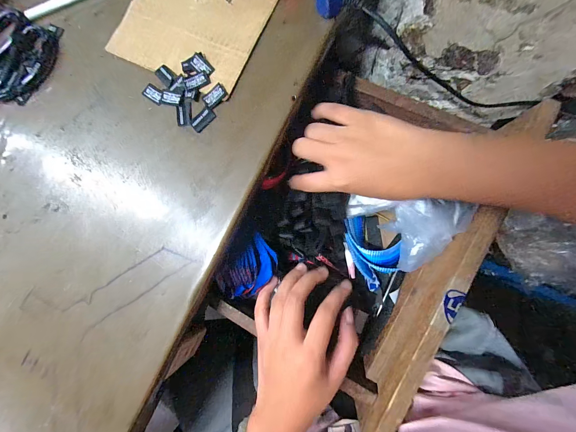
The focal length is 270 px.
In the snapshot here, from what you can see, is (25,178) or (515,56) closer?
(515,56)

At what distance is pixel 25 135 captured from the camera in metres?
0.298

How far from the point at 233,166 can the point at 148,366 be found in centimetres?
20.7

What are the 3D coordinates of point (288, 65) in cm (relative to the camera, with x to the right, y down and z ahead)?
(0.1, -14.3, 25.5)

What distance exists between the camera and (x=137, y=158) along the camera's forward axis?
0.902ft

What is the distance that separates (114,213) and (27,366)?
0.604ft

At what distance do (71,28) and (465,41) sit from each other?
0.415 meters

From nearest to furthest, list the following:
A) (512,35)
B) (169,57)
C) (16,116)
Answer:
(512,35)
(169,57)
(16,116)

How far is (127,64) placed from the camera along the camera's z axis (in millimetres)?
286

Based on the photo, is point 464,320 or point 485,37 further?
point 464,320

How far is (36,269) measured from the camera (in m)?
0.287

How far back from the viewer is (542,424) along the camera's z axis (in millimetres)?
208

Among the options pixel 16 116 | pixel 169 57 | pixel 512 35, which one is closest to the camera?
pixel 512 35

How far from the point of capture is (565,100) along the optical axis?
0.390 m

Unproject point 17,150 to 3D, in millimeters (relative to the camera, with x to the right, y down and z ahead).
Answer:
(-303, -74, 300)

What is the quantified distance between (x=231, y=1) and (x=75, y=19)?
18.9cm

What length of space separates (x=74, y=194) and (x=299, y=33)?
0.281 m

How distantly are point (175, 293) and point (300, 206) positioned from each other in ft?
0.498

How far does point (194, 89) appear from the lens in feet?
0.871

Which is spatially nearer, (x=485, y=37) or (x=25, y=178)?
(x=485, y=37)

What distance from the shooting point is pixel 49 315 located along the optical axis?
28.2 cm

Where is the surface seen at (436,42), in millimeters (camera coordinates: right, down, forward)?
(141, -165, 255)

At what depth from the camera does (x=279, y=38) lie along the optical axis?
0.261 meters
